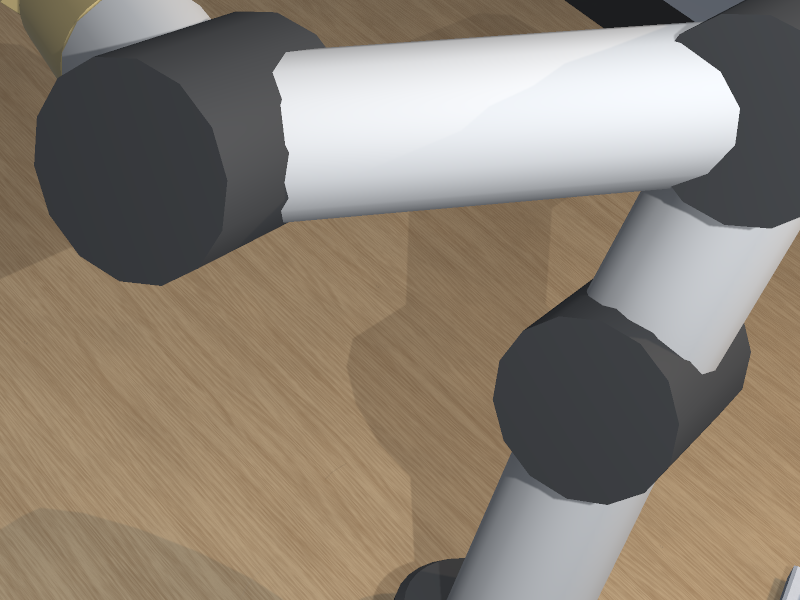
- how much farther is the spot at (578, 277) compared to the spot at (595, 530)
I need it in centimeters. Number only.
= 50.4
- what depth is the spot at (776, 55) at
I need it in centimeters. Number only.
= 73.2
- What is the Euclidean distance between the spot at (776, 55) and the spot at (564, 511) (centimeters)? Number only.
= 24.2
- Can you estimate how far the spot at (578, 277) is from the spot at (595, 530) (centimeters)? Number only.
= 52.0
